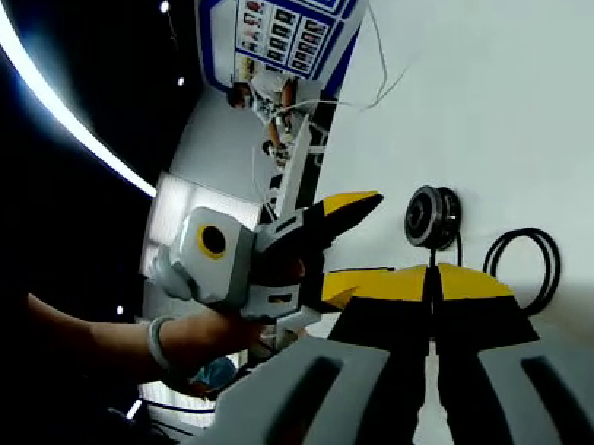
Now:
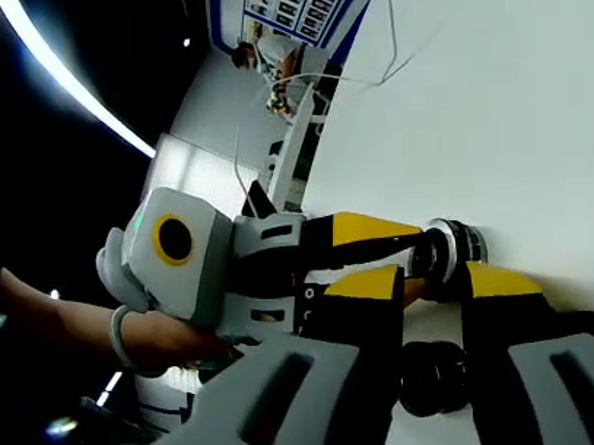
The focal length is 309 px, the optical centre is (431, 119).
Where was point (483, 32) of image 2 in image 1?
[451, 52]
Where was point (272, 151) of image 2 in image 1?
[272, 184]
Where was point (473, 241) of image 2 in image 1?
[449, 199]
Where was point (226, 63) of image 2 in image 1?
[222, 102]
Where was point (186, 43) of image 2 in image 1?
[180, 81]
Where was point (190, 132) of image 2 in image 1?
[189, 170]
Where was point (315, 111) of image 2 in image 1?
[313, 142]
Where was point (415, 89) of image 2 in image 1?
[403, 104]
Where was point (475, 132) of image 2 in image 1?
[448, 127]
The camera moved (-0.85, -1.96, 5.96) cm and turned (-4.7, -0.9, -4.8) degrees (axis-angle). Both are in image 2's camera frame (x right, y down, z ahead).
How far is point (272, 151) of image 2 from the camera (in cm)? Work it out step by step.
In image 1: (272, 184)
Lens distortion: too large to triangulate
Estimated depth: about 309.7 cm
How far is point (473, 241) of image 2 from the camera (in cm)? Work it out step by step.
In image 1: (449, 199)
Lens distortion: too large to triangulate
Estimated depth: about 13.1 cm
